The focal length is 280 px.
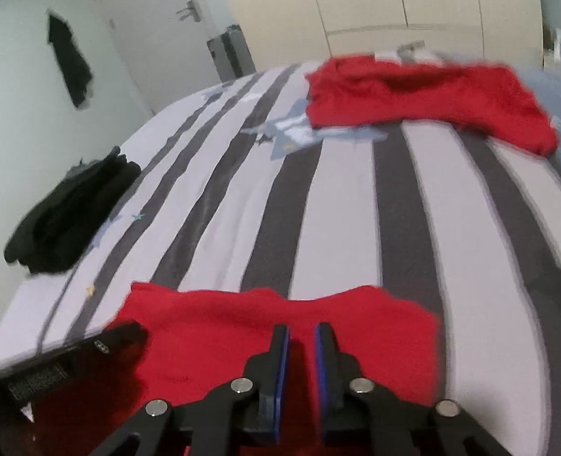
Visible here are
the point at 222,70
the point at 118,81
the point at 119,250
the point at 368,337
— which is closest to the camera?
the point at 368,337

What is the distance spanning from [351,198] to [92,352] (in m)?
0.23

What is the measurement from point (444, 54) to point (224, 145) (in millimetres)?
670

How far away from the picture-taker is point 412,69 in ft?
1.09

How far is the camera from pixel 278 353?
9.3 centimetres

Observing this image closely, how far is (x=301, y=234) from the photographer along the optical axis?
0.724 ft

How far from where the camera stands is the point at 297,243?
0.703 ft

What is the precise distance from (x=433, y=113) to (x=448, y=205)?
0.17 metres

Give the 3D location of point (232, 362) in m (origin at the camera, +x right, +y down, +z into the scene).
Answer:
(-0.028, 0.074, 0.140)

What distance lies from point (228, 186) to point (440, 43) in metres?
1.34

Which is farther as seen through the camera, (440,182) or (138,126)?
(138,126)

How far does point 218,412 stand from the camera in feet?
0.20

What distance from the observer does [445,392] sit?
0.343ft

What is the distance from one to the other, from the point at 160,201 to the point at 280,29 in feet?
4.02

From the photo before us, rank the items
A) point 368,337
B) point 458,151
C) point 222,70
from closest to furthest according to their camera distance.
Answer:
1. point 368,337
2. point 458,151
3. point 222,70

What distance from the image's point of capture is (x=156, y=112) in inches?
85.51

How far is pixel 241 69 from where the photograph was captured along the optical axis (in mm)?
1411

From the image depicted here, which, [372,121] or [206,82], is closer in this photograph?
[372,121]

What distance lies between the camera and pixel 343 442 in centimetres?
5.9

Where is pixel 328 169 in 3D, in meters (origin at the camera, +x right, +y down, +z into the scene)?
(0.048, -0.060, 0.277)

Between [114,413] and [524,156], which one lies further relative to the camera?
[524,156]

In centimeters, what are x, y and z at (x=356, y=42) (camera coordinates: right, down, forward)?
(34.0, -90.6, 108.5)

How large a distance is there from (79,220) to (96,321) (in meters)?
0.20
